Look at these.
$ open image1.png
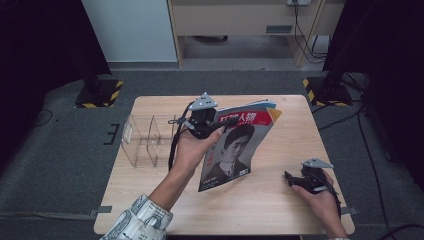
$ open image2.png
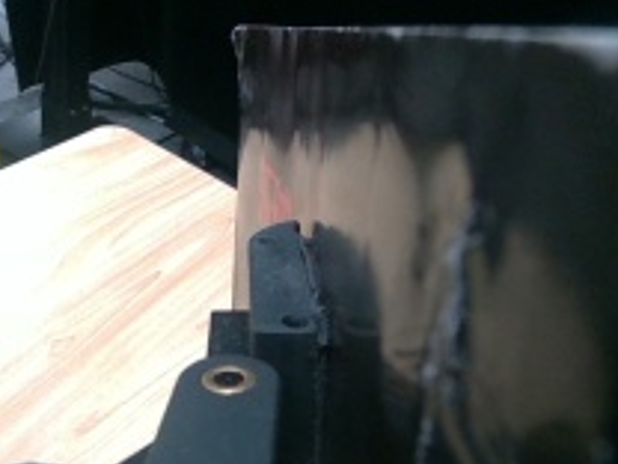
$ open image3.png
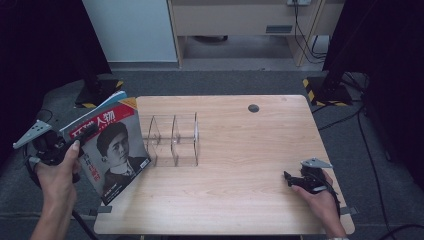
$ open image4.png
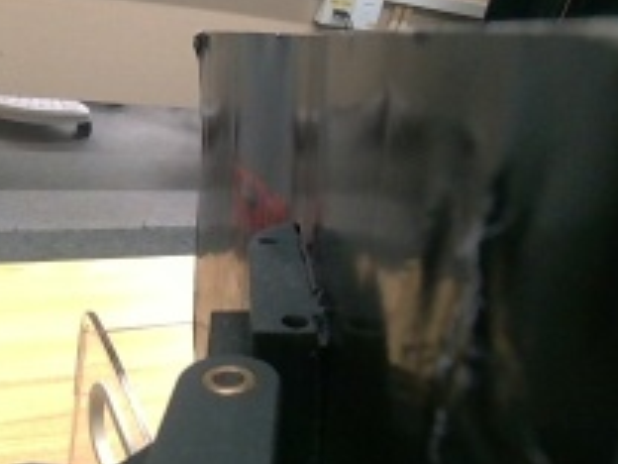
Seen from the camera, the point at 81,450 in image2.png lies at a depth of 36.2 cm.
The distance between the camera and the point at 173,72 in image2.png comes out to 168.2 cm.
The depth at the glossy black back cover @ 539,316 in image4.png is 5.4 cm.
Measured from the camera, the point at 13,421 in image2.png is 36.5 cm away.
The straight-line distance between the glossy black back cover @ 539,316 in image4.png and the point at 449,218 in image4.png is 1.5 cm.
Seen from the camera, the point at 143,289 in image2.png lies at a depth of 47.4 cm.
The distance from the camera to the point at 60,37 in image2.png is 142.6 cm.
